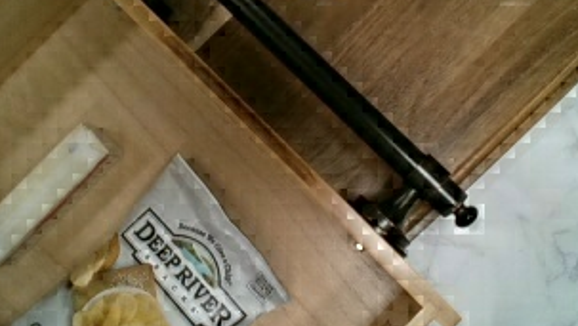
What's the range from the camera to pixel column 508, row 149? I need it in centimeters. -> 43.5 cm
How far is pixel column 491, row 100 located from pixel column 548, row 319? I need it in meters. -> 0.168 m
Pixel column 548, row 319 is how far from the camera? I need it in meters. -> 0.440 m
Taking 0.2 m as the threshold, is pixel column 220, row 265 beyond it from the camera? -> yes
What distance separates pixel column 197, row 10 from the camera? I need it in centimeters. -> 46.5 cm
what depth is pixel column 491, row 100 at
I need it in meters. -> 0.438 m
